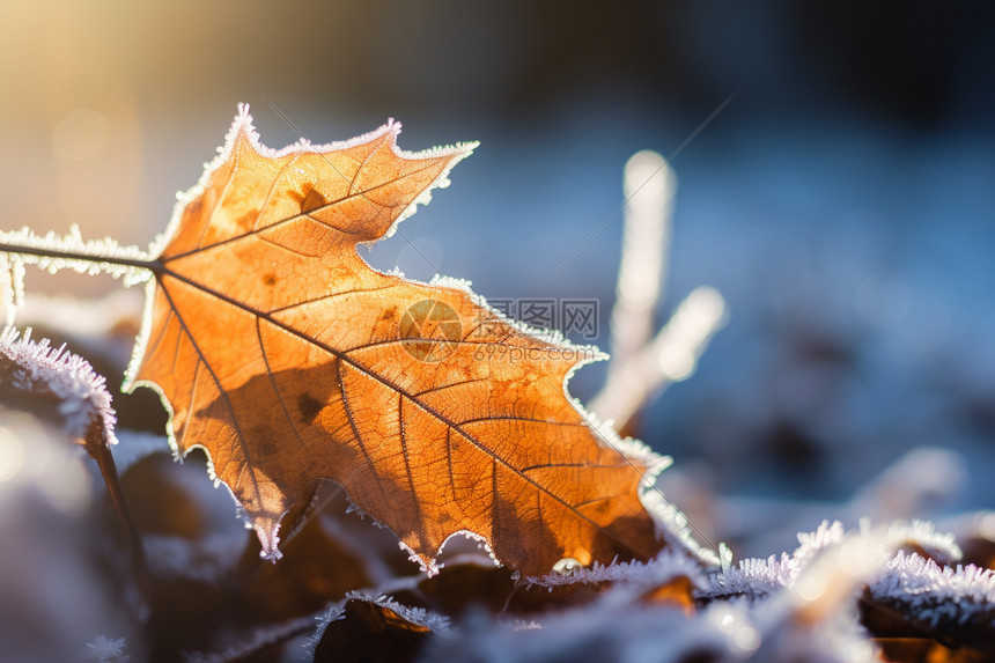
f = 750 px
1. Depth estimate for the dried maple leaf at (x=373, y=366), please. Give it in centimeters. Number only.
11.3
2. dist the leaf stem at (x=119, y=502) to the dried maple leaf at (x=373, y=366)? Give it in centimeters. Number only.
3.9
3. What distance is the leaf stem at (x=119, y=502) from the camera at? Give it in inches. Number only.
4.1
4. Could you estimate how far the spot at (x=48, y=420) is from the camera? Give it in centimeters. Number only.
9.3
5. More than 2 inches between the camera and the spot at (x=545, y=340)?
Yes.
